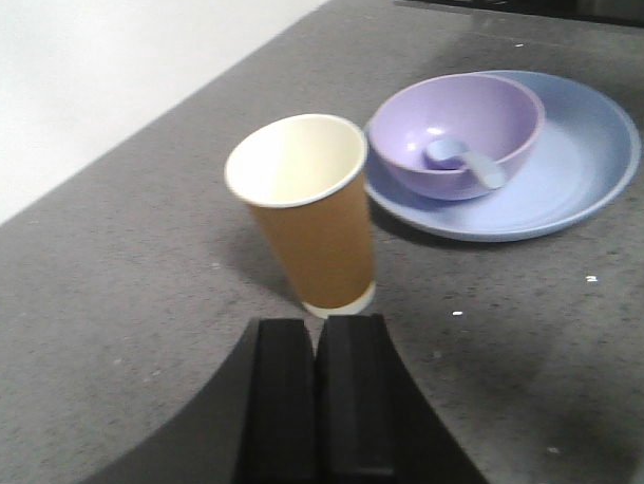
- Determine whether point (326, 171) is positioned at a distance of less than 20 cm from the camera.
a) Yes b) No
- b
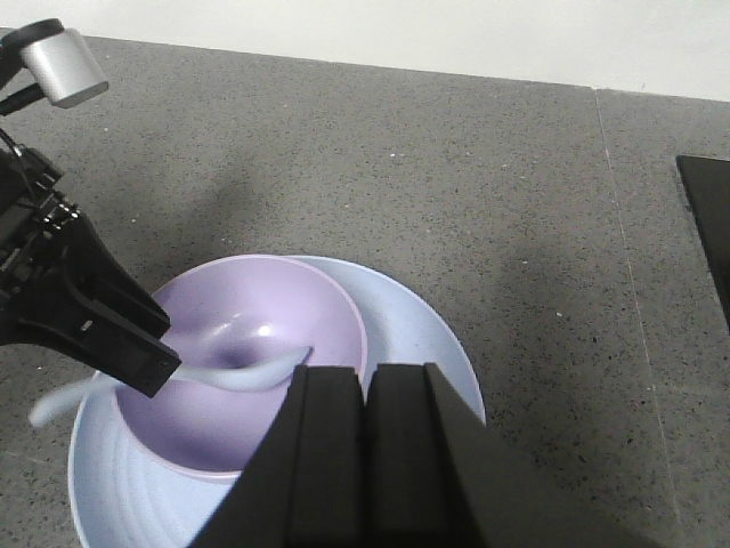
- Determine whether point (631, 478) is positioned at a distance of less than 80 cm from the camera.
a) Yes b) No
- a
